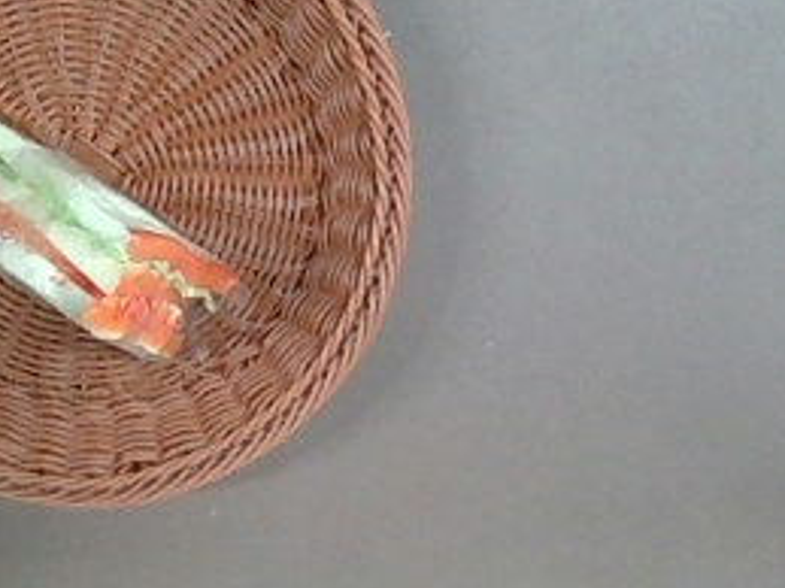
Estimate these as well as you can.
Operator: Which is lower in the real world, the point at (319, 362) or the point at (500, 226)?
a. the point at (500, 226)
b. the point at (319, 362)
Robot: a. the point at (500, 226)
